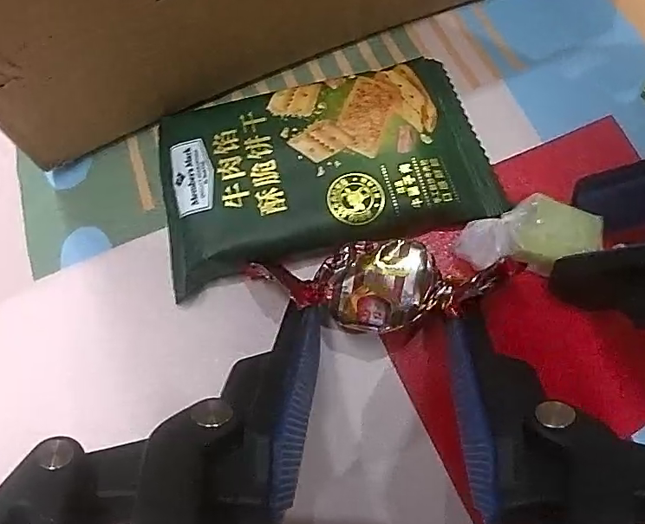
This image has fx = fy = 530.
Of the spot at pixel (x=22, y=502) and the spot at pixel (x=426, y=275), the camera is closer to the spot at pixel (x=22, y=502).
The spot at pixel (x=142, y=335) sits 134 mm from the camera.
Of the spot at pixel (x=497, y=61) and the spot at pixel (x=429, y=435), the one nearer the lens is the spot at pixel (x=429, y=435).
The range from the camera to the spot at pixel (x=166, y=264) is 139 mm.
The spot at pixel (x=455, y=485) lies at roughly 120 mm from the camera.
